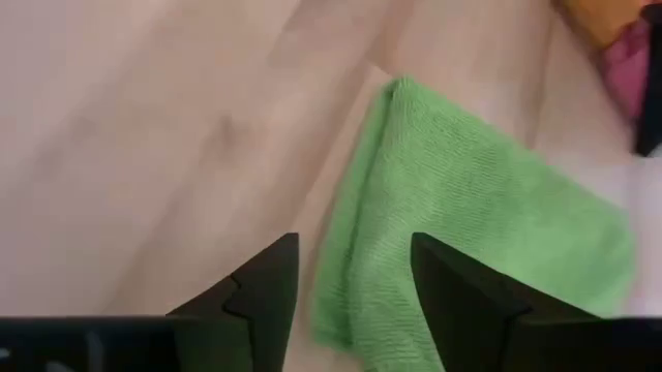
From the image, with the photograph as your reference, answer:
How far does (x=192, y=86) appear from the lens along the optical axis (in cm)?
14.7

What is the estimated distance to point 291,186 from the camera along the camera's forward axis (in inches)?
6.14

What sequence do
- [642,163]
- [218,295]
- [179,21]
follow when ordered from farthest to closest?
[642,163] > [179,21] > [218,295]

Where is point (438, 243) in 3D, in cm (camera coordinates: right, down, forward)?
(3.2, 1.6, 9.7)

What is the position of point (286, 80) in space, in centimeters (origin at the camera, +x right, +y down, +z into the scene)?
(-2.1, -5.4, 16.7)

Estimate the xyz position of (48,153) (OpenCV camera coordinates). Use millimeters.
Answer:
(-100, -12, 119)

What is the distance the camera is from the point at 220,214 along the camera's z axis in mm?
140

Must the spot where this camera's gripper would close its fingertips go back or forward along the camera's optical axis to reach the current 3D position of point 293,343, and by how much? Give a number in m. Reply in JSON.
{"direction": "forward", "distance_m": 0.031}

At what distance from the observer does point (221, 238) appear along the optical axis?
0.138 metres

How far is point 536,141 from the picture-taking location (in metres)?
0.243

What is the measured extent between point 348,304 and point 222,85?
0.115 metres

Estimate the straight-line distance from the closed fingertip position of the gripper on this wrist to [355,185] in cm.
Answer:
6.4

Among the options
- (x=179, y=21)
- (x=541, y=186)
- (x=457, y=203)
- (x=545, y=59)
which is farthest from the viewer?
(x=545, y=59)

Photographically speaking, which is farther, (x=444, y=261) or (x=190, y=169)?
(x=190, y=169)

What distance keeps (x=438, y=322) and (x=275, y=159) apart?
0.099 m

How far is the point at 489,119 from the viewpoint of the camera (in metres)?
0.226

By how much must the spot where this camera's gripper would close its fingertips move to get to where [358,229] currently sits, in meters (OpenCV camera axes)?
(0.004, 0.002, 0.055)

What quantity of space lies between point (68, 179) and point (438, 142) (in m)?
0.179

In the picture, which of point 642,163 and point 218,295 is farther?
point 642,163

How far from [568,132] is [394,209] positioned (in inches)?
7.34

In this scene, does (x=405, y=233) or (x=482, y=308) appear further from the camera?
(x=405, y=233)

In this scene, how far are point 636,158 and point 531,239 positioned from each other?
0.596 ft

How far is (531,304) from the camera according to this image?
0.204 ft

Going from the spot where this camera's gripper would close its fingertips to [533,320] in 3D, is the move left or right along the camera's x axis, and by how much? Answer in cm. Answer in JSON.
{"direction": "right", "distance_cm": 2.4}

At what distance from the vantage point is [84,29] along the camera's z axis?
133 millimetres

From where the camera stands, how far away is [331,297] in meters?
0.151

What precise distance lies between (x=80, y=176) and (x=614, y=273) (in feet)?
1.060
